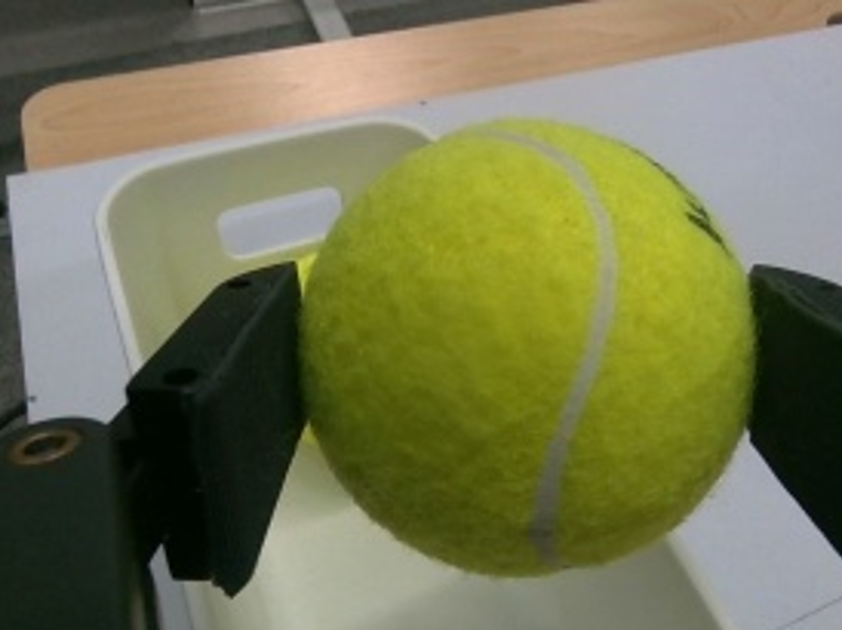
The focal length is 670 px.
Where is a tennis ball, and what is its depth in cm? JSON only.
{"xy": [527, 336], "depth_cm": 6.6}
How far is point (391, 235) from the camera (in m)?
0.07
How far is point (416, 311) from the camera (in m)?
0.07
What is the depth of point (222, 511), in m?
0.07
